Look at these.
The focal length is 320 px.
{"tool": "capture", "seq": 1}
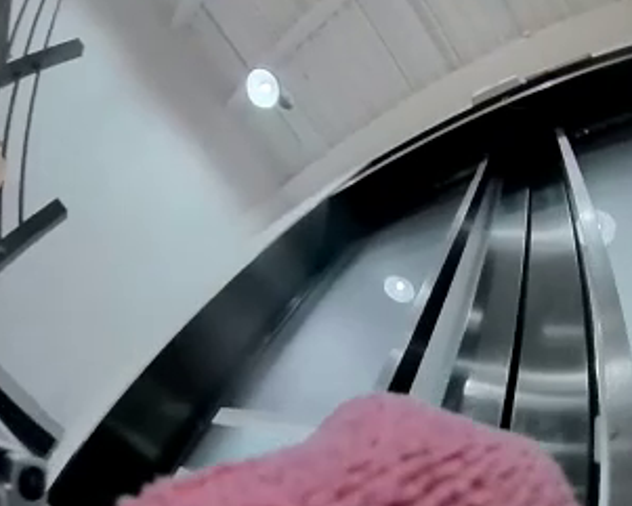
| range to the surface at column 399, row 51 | 3879 mm |
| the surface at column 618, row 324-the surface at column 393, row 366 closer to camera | the surface at column 618, row 324 |
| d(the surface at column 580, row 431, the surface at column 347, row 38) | 5049 mm |
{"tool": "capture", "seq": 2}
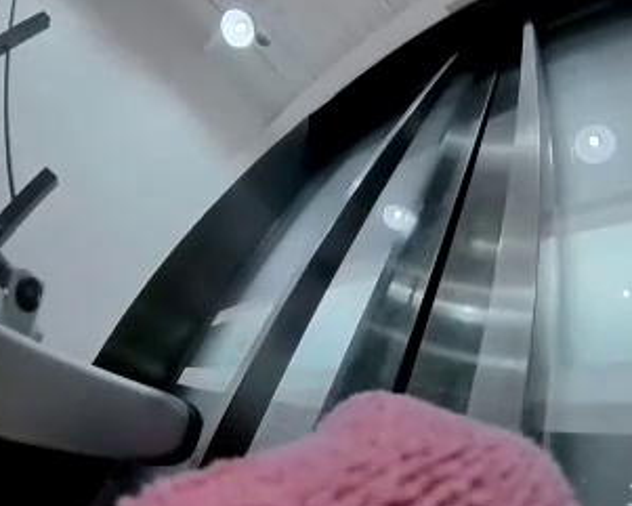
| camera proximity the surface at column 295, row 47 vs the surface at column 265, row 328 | the surface at column 265, row 328 |
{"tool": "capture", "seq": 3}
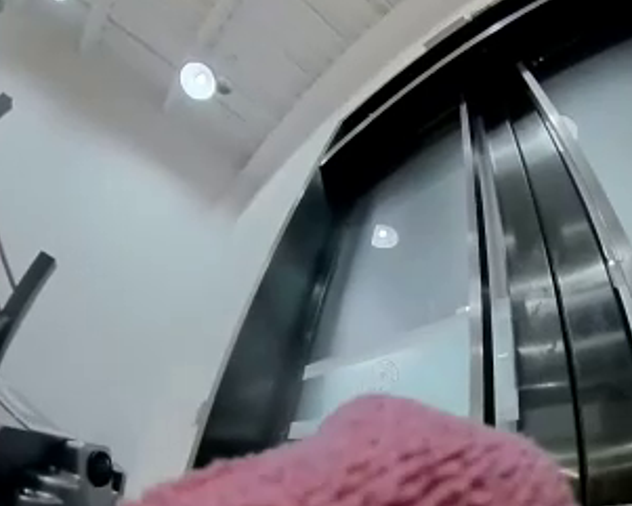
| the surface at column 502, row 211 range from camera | 668 mm |
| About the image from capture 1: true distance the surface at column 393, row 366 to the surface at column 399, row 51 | 4591 mm |
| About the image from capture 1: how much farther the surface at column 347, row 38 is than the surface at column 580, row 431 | 3975 mm |
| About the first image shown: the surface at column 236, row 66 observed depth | 5258 mm |
